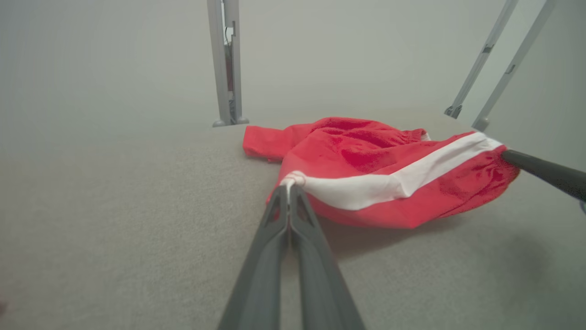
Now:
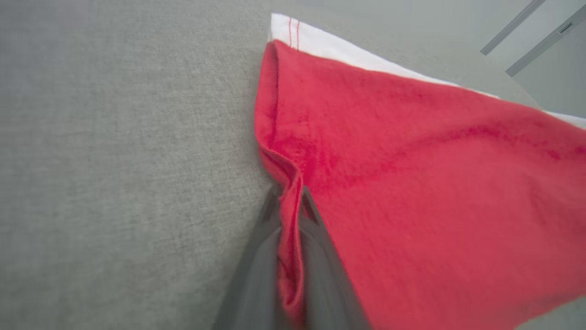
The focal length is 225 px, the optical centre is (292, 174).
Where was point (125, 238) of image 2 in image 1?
[230, 213]
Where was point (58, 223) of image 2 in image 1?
[211, 210]
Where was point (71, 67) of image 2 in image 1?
[203, 170]
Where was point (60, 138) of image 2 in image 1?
[206, 190]
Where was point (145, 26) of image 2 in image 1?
[222, 151]
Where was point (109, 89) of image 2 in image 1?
[217, 174]
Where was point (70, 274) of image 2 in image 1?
[217, 221]
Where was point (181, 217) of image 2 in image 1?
[245, 207]
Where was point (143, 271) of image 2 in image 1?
[236, 220]
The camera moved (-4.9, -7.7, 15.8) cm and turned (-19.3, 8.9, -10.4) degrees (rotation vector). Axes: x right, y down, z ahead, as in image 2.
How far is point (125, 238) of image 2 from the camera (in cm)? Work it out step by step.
Match in image 1: (230, 213)
Lens distortion: small
With the camera's turn undone = (230, 213) rotated by (19.3, -8.9, 10.4) degrees = (190, 121)
Shift in y = 121 - 238 = -117 px
Pixels from centre = 121 - 174 = -53 px
Depth = (focal length · move down - pixels from centre · move ahead) / shift = (225 · (-7.7) - (-53) · 15.8) / (-117) = (-1732.5 - (-837.4)) / (-117) = -895.1 / (-117) = 7.7 cm
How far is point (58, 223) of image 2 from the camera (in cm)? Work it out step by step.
Match in image 1: (211, 210)
Lens distortion: too large to triangulate
Depth by eye ≈ 6.9 cm
